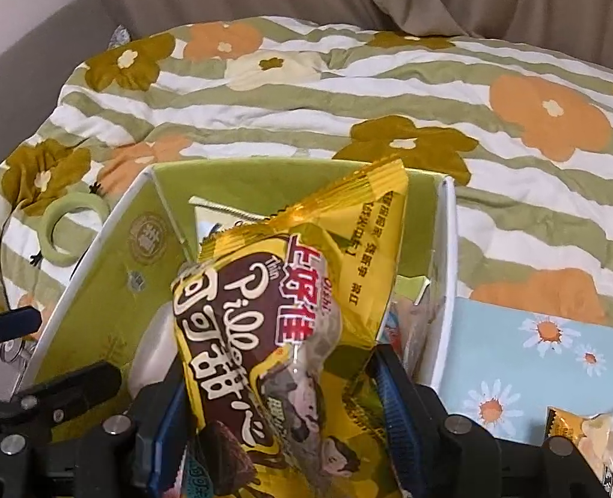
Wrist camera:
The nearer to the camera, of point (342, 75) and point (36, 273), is point (36, 273).
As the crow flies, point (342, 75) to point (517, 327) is 727 mm.
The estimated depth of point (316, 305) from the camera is 86 mm.
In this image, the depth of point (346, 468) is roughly 87 mm.
